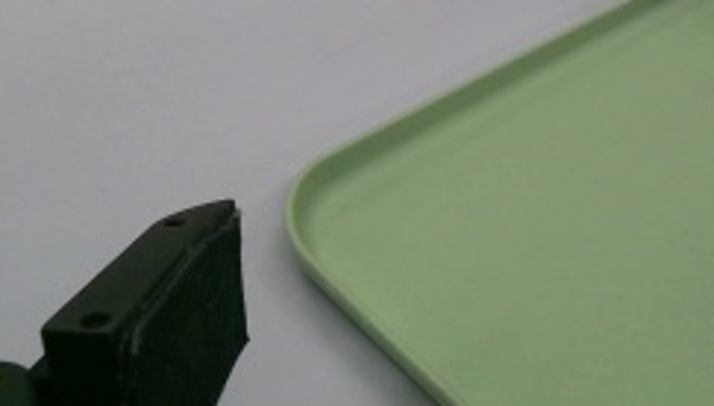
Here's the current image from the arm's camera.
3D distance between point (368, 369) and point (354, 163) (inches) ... 3.1
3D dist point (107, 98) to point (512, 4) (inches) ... 8.1
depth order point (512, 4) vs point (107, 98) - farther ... point (512, 4)
